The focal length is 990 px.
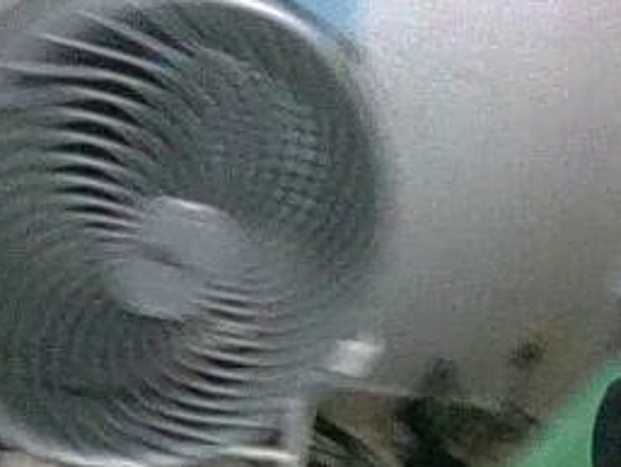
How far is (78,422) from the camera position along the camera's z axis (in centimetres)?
49.0

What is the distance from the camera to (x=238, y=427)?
0.531 m

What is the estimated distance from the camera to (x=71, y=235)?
1.499 feet

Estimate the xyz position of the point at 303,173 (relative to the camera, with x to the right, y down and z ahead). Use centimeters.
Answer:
(-0.4, -3.0, 50.5)

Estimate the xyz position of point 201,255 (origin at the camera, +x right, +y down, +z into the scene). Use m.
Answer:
(-0.054, 0.011, 0.483)

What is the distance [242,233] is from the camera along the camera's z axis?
49.5 cm

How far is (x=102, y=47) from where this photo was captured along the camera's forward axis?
436mm

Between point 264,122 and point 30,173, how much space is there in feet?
0.382

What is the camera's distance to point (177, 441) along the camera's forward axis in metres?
0.517

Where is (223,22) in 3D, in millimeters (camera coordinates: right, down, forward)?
(-41, -95, 460)

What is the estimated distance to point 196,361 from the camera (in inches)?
20.06

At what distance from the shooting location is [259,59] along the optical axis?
47.5 centimetres

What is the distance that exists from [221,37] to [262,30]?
0.021 meters

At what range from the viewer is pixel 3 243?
44.6 centimetres
